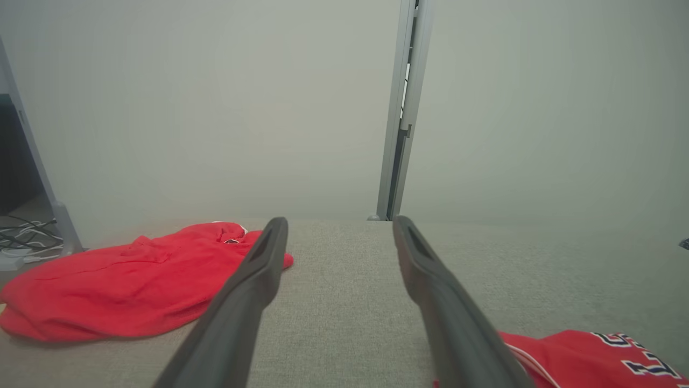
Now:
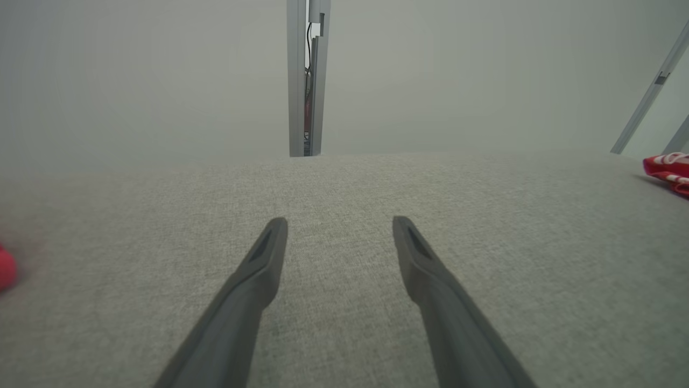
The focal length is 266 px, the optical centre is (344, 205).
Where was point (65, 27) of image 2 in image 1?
[260, 133]
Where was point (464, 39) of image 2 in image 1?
[519, 138]
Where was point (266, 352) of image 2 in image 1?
[383, 299]
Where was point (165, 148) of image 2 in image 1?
[297, 203]
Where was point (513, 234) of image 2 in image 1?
[504, 280]
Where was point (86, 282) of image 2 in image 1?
[315, 269]
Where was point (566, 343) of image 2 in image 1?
[505, 322]
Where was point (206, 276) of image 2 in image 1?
[358, 273]
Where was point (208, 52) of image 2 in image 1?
[335, 148]
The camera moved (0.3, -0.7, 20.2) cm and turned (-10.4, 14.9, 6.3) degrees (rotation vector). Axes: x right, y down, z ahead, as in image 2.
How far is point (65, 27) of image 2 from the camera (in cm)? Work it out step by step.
Match in image 1: (260, 133)
Lens distortion: too large to triangulate
Depth ≈ 35.2 cm
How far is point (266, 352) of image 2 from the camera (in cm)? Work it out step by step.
Match in image 1: (383, 299)
Lens distortion: small
With the camera's turn undone = (383, 299) rotated by (10.4, -14.9, -6.3) degrees = (320, 246)
Disparity in y = 246 - 352 = -106 px
Pixels from centre = 246 - 205 = 41 px
Depth = (focal length · move down - pixels from centre · move ahead) / disparity = (266 · (-0.7) - 41 · 20.2) / (-106) = (-186.2 - 828.2) / (-106) = -1014.4 / (-106) = 9.6 cm
